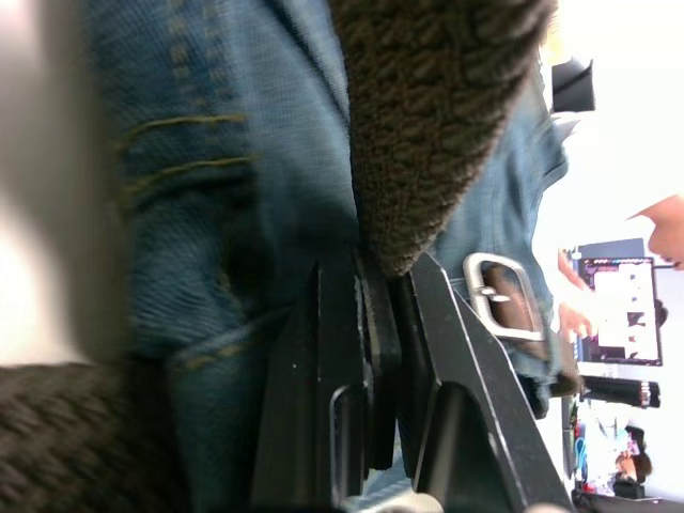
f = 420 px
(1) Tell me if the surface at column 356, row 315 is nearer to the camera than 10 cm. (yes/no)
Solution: Yes.
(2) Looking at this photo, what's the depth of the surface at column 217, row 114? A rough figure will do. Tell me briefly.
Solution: Looks like 8 cm.
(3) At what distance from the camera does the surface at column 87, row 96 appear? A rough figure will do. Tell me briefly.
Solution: About 7 cm from the camera.
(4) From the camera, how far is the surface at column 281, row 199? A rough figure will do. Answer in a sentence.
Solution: The camera is 9 cm from the surface at column 281, row 199.
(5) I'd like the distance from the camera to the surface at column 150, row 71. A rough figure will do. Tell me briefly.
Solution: About 8 cm from the camera.
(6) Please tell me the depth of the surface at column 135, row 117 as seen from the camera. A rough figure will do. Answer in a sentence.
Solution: I'd estimate 7 cm.
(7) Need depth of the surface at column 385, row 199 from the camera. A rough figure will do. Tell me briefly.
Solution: About 6 cm from the camera.
